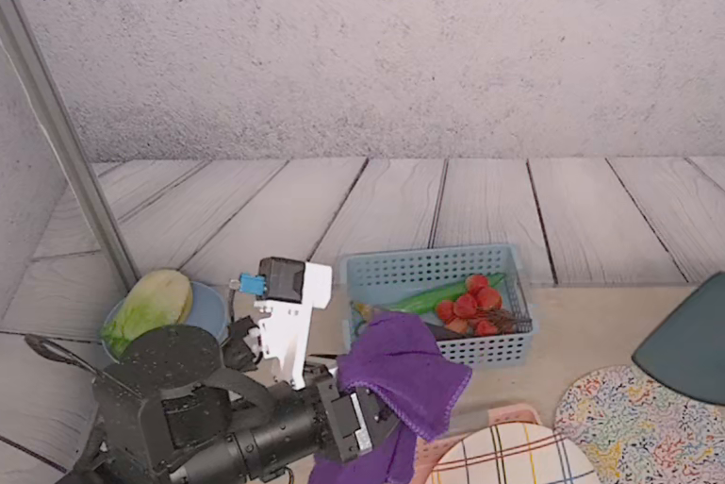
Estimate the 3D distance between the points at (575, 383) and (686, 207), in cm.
34.4
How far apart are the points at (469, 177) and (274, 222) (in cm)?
33.1
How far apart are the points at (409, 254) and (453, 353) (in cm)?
21.3
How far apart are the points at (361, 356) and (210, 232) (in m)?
0.790
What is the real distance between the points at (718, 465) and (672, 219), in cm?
41.0
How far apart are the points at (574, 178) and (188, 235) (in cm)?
64.0
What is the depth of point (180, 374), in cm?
40.8
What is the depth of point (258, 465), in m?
0.475
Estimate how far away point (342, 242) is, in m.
1.204
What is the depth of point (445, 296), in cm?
119.6
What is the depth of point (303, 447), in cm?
50.8
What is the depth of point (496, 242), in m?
1.201
